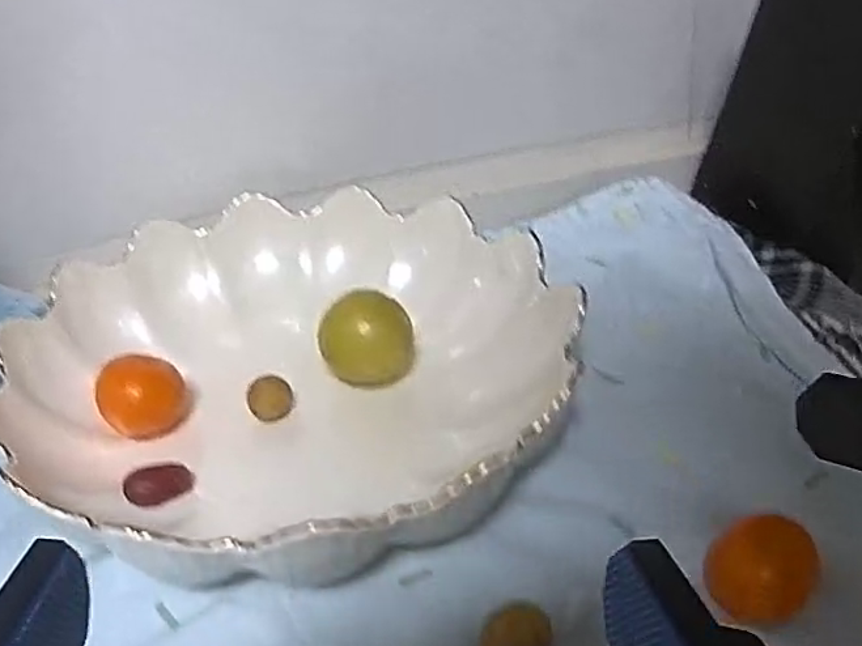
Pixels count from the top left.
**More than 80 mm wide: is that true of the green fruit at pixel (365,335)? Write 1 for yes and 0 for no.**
0

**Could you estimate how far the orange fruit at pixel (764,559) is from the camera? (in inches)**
10.3 in

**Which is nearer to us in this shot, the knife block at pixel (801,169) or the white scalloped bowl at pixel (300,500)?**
the white scalloped bowl

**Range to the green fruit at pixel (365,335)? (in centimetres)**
39.3 cm

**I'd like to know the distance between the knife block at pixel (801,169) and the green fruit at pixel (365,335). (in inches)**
11.9 in

